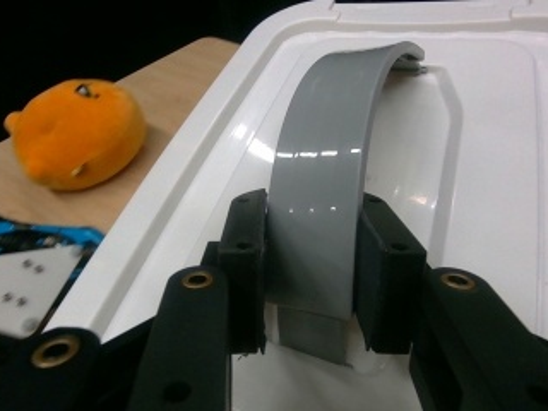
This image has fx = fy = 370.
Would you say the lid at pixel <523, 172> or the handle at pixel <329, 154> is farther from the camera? The lid.
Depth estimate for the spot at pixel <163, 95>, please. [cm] 59.0 centimeters.
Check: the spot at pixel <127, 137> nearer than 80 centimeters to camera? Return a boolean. True
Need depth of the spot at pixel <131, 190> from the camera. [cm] 43.3 centimeters.
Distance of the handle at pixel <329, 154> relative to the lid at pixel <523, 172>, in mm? 85 millimeters.
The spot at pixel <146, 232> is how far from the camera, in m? 0.141 meters.
